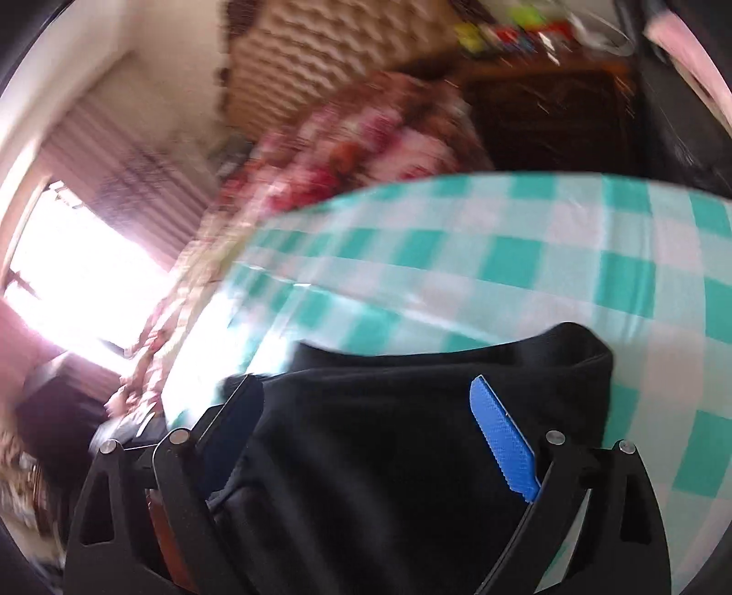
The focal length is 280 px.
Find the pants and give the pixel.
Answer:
[389,458]

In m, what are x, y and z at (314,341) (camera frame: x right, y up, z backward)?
(-0.069, -0.048, -0.358)

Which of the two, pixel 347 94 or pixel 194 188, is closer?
pixel 347 94

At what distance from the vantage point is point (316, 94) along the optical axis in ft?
4.248

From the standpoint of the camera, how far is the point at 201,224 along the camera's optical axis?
7.384ft

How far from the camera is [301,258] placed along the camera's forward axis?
1.675 ft

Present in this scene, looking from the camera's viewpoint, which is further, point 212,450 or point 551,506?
point 212,450

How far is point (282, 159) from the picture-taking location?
114.9cm

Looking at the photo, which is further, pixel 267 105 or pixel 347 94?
pixel 267 105

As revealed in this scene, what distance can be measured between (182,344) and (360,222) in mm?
709

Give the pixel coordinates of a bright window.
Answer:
[69,284]

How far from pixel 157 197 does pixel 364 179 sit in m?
2.281

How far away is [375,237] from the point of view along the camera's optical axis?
1.293 feet

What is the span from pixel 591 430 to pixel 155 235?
2.866 meters

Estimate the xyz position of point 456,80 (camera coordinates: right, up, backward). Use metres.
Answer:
(0.261, 0.660, -0.615)

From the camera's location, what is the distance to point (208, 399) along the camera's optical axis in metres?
0.452

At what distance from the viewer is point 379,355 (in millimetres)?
262

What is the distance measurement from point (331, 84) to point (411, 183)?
1297mm

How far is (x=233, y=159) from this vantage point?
214.8cm
